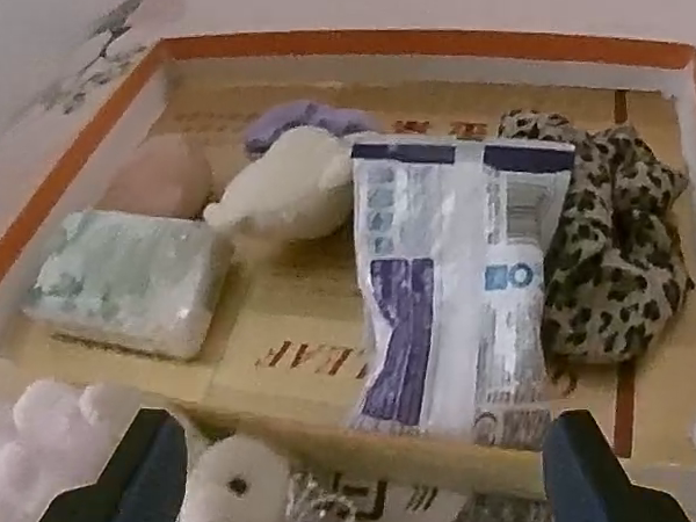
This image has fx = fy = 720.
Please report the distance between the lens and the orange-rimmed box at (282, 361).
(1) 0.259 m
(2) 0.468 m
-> 1
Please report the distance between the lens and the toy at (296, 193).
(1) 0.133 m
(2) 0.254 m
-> 2
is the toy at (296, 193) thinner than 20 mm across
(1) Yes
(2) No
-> 2
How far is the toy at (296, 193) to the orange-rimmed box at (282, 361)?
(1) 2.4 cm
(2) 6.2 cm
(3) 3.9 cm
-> 2
